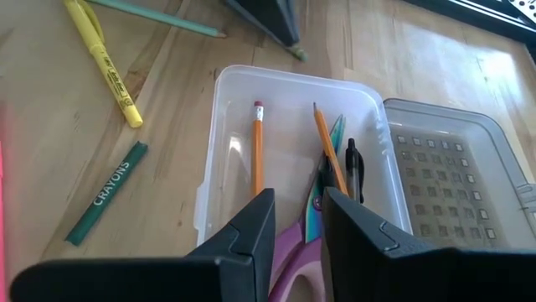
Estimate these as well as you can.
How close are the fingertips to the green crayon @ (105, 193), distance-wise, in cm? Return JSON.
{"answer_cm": 12.9}

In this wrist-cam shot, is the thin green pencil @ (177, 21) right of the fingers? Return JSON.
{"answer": false}

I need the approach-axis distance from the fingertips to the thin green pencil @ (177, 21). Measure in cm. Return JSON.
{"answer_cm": 18.5}

